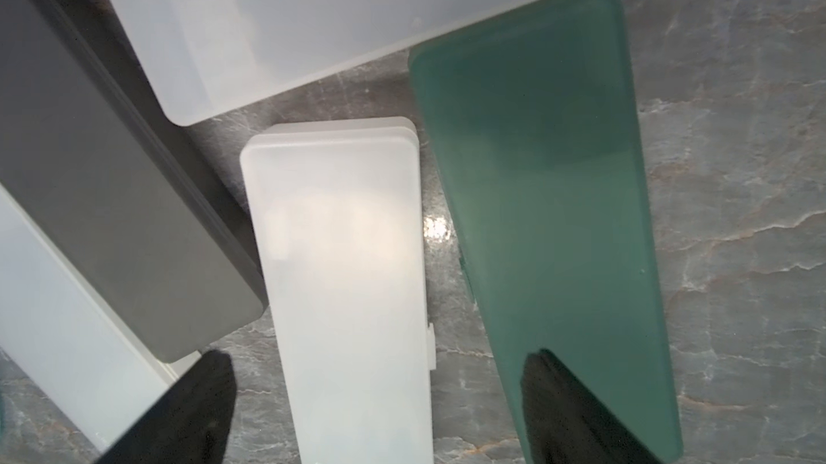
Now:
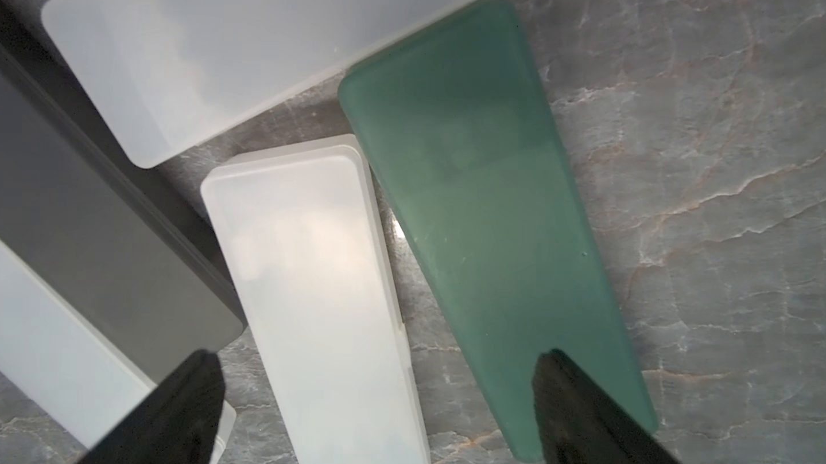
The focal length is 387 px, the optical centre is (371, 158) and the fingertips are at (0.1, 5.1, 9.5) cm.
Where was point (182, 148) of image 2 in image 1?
[225, 109]
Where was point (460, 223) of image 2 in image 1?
[516, 224]
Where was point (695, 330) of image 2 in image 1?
[724, 359]
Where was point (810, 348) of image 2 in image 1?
out of view
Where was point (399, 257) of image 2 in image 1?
[433, 253]
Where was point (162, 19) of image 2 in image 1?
out of view
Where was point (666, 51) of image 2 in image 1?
[750, 71]
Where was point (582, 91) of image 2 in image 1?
[656, 102]
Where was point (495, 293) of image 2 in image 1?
[540, 302]
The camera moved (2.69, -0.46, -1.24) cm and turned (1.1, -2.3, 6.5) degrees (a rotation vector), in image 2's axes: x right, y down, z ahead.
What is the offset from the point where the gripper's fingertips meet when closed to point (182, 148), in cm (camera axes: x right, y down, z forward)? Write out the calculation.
In image 1: (225, 109)
Lens distortion: small
Without the rotation = (225, 109) rotated by (-1.1, 2.3, -6.5) degrees = (239, 133)
Shift in x = 239 - 182 = 57 px
Pixels from centre = 239 - 371 = -132 px
Depth = (focal length * move right - pixels from centre * move ahead) / shift = (387 * 2.69 - (-132) * (-1.24)) / 57 = (1041.03 - 163.68) / 57 = 877.35 / 57 = 15.4 cm
Right of the camera = (x - centre x) * depth / focal length = (182 - 371) * 15.4 / 387 = -7.5 cm
Down from the camera = (y - centre y) * depth / focal length = (148 - 158) * 15.4 / 387 = -0.4 cm
From the fingertips = (right, down, depth) - fingertips = (-7.5, -0.4, 15.4) - (0.1, 5.1, 9.5) = (-7.6, -5.5, 5.9) cm
Between the fingers? no
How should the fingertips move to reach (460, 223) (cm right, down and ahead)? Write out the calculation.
In image 1: (516, 224)
Lens distortion: small
Without the rotation = (516, 224) rotated by (-1.1, 2.3, -6.5) degrees = (542, 215)
Shift in x = 542 - 460 = 82 px
Pixels from centre = 542 - 371 = 171 px
Depth = (focal length * move right - pixels from centre * move ahead) / shift = (387 * 2.69 - 171 * (-1.24)) / 82 = (1041.03 - (-212.04)) / 82 = 1253.07 / 82 = 15.3 cm
Right of the camera ≈ 3.5 cm
Down from the camera ≈ 2.4 cm
From the fingertips = (right, down, depth) - fingertips = (3.5, 2.4, 15.3) - (0.1, 5.1, 9.5) = (3.4, -2.7, 5.8) cm
Between the fingers? no
